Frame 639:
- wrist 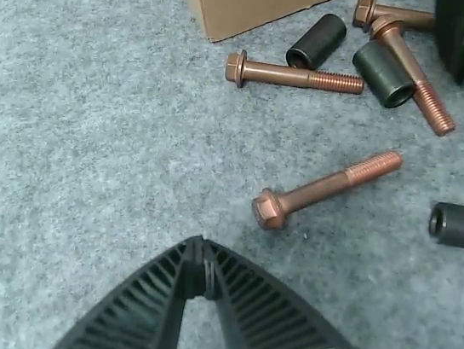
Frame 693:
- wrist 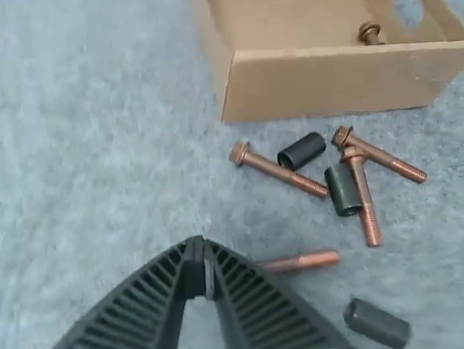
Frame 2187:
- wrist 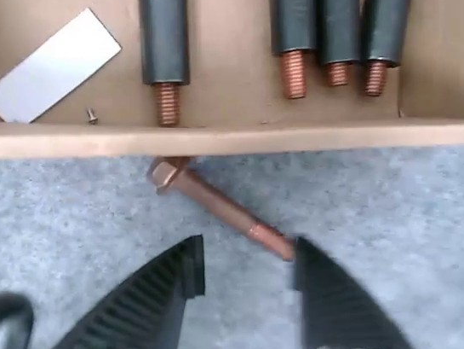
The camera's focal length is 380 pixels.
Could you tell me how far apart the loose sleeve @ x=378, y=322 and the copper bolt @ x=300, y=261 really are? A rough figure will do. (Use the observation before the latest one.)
0.06 m
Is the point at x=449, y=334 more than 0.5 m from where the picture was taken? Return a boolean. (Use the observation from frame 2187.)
false
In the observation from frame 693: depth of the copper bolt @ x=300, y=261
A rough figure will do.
0.24 m
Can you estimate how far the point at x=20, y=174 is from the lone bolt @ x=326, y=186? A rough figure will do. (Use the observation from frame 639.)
0.16 m
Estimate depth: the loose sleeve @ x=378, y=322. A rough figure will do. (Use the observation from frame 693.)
0.22 m
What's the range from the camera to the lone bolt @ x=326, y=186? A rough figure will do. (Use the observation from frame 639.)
0.18 m
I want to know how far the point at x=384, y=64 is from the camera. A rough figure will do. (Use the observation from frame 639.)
0.20 m
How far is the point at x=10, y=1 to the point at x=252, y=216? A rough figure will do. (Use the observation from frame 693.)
0.30 m
